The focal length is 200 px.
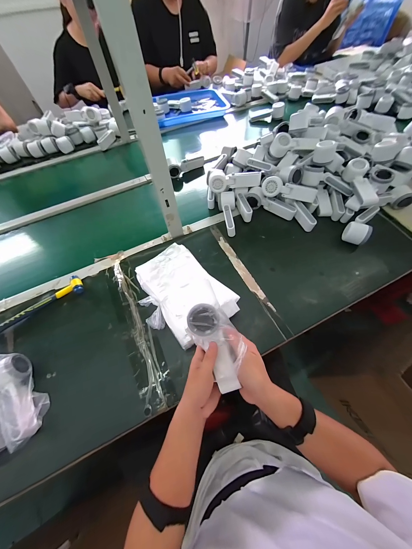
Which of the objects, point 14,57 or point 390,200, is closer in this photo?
point 390,200

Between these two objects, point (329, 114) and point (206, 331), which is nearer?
point (206, 331)

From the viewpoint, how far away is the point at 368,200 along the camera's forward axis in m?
0.56

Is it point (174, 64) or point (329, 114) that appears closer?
point (329, 114)

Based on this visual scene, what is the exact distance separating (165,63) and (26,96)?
1587mm

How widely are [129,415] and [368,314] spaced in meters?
1.20

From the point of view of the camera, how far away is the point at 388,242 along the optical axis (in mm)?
581

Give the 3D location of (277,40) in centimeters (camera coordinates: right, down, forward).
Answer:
(45.9, -151.1, 127.0)

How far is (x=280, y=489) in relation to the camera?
32.8cm

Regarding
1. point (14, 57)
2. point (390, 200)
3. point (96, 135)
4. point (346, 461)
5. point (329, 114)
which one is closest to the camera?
point (346, 461)

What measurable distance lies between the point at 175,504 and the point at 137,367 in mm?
234

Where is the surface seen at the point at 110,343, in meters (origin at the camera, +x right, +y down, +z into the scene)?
(-0.234, 0.169, 0.479)

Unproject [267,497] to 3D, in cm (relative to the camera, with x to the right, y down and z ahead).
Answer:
(10.1, 36.4, 32.0)

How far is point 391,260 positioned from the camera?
552 millimetres

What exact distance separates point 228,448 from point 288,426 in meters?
0.24

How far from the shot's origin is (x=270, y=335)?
476mm

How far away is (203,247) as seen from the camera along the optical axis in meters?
0.60

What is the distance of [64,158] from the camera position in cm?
92.9

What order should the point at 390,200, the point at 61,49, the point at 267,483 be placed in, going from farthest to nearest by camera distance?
the point at 61,49
the point at 390,200
the point at 267,483

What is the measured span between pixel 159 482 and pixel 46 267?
2.829 feet

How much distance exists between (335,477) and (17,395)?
1.950ft

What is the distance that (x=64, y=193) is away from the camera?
1.60 metres

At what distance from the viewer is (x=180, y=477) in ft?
1.02
